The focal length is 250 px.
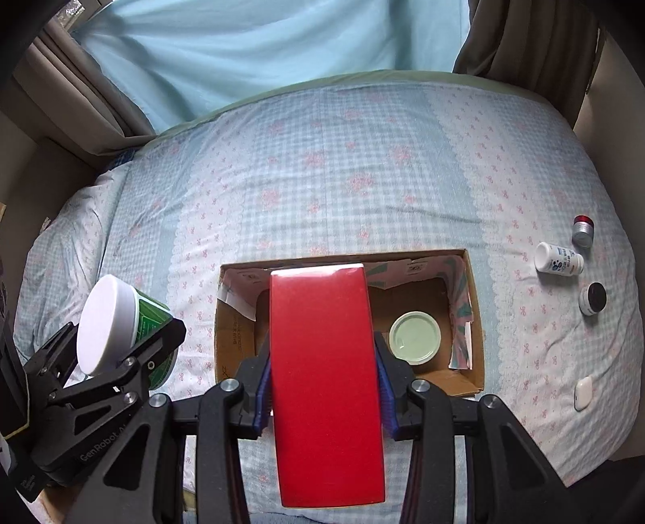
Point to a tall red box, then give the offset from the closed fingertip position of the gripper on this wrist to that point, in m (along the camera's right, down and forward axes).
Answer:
(327,383), offset (0.000, 0.003, -0.045)

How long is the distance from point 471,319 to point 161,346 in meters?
0.29

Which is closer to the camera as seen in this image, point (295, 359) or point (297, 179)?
point (295, 359)

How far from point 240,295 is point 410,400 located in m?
0.31

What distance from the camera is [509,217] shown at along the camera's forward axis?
336mm

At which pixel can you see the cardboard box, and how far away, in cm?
(478, 319), 22.9 cm

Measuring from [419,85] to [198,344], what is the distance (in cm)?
76.3

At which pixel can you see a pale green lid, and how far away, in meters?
(415, 337), 0.293 meters

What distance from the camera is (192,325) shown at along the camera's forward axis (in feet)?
1.34

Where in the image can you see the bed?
[343, 169]

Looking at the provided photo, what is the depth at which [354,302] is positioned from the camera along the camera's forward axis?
97mm

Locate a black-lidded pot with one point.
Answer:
(593,298)

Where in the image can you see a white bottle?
(558, 260)

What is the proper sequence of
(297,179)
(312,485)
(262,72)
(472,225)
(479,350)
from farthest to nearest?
(262,72)
(297,179)
(472,225)
(479,350)
(312,485)

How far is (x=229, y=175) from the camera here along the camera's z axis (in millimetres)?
490

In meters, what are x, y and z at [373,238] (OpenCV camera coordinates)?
(0.079, -0.058, 0.383)

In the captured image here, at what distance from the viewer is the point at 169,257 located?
0.47 m

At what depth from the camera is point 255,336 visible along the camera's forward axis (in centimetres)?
37.0

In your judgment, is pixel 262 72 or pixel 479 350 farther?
pixel 262 72

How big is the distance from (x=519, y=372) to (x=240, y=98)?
3.880 feet

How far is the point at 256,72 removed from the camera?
660 mm

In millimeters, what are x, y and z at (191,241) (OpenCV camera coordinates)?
(-277, -73, 464)

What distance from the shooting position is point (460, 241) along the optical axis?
1.153 ft
